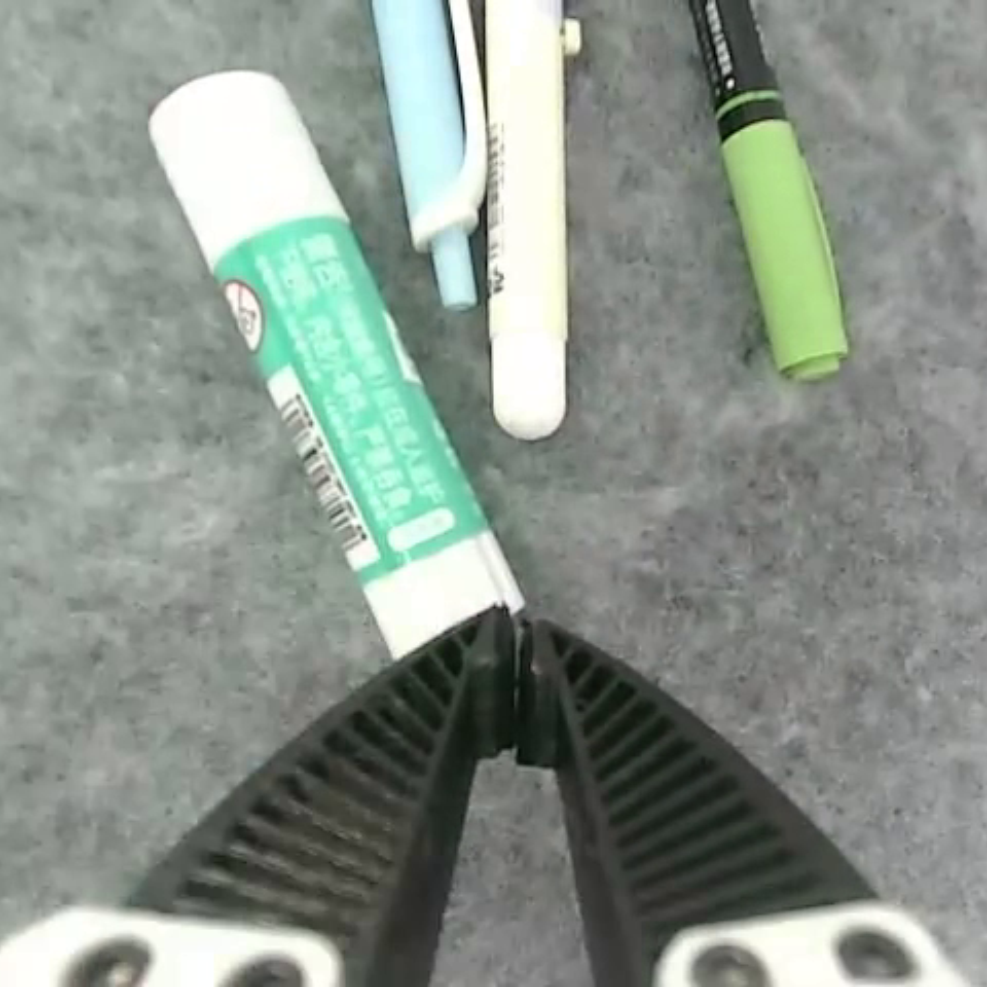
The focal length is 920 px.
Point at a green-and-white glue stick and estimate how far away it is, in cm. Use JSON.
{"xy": [268, 216], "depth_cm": 12.7}
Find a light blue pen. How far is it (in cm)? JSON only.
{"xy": [441, 138], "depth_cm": 14.1}
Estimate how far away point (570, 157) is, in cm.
15.3
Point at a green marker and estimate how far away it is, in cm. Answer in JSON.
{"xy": [788, 247], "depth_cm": 14.8}
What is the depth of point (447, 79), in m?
0.143
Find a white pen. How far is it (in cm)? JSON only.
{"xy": [527, 35], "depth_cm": 14.6}
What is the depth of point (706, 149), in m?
0.159
